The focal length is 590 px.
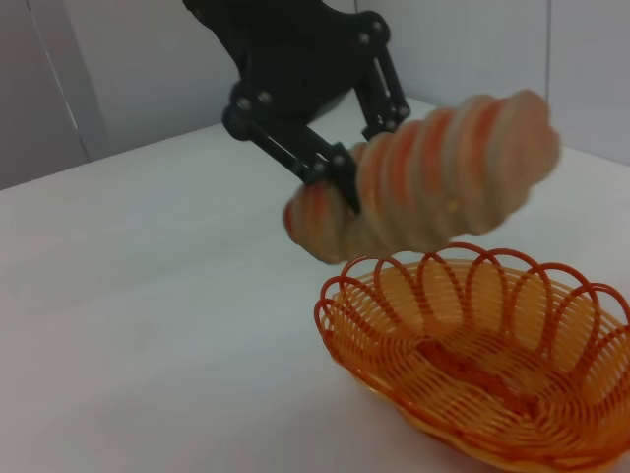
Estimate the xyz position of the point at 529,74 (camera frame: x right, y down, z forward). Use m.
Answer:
(0.214, -0.168, 0.619)

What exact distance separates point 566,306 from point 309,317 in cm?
17.2

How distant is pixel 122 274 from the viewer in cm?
52.5

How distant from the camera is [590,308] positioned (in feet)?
1.04

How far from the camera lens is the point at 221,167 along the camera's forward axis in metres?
0.72

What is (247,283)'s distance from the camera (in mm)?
478

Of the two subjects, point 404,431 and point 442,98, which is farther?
point 442,98

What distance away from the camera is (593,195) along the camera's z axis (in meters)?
0.51

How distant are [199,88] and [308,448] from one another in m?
0.67

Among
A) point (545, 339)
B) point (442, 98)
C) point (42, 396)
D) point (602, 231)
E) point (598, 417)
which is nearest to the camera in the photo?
point (598, 417)

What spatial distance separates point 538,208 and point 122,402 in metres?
0.36

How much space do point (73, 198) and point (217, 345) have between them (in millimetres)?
387

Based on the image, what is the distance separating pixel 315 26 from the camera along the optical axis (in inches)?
9.96

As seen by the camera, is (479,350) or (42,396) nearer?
(479,350)

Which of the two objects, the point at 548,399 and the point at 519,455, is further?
the point at 548,399

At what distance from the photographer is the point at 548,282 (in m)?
0.34

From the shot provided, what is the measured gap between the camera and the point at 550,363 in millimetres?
324

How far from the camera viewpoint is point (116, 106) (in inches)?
32.99

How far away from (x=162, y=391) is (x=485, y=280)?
0.21 metres

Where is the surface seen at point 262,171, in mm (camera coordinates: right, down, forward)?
(-68, -76, 687)

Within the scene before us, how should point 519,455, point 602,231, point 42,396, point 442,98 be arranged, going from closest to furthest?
1. point 519,455
2. point 42,396
3. point 602,231
4. point 442,98

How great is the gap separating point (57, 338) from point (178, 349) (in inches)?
4.14

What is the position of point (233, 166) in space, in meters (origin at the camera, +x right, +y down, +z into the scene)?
(-0.106, -0.087, 0.719)
